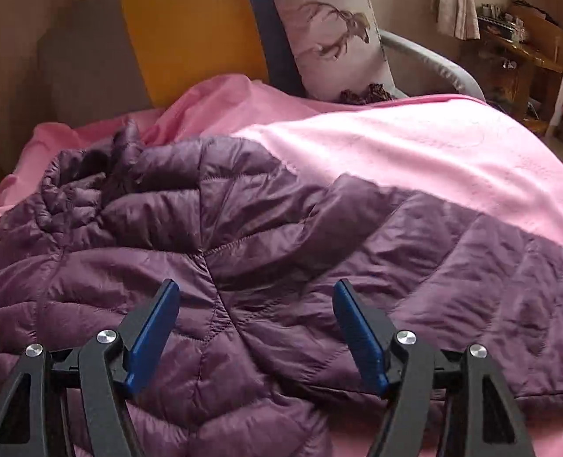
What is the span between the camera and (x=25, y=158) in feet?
1.596

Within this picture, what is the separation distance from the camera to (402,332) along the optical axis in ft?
0.252

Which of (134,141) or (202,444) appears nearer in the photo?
(202,444)

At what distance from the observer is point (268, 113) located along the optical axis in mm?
582

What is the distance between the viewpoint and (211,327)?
14.0 cm

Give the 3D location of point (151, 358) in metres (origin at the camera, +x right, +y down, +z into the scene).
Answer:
(-0.043, 0.045, 0.077)

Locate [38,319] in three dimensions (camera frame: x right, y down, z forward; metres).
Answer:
(-0.186, 0.075, 0.139)

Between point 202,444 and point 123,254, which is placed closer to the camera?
point 202,444

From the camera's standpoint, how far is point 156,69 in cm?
63.6

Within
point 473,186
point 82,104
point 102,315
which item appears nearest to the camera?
point 102,315

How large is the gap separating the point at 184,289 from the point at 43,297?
0.137 metres

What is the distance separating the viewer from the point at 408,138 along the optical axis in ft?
0.783

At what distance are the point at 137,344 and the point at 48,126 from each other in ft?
2.936

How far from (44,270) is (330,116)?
0.332 metres

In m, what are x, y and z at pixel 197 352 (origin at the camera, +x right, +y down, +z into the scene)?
(-0.044, 0.068, 0.131)

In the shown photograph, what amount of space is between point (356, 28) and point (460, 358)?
0.790m

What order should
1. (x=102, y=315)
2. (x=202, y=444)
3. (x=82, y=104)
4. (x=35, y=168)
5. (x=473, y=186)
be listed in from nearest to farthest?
(x=202, y=444)
(x=102, y=315)
(x=473, y=186)
(x=35, y=168)
(x=82, y=104)

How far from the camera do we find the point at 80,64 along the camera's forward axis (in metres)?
0.553

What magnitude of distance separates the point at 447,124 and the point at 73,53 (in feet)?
3.208

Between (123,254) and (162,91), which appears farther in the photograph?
(162,91)

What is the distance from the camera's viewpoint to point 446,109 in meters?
0.273

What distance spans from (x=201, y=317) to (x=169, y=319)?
0.046m

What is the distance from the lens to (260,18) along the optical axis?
608 mm
